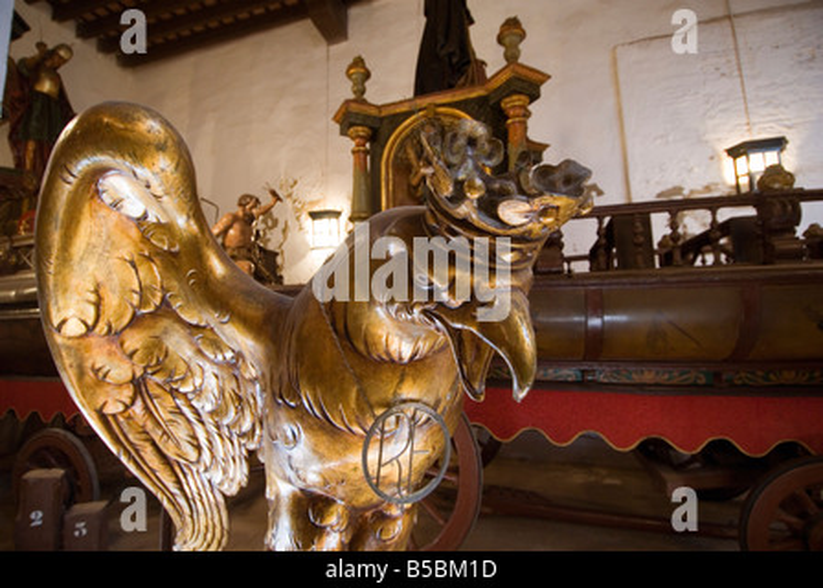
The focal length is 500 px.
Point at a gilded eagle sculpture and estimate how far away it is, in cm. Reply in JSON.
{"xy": [269, 346], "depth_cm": 79.2}
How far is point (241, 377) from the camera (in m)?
0.826
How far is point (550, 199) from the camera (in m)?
0.527
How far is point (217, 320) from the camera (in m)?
0.800
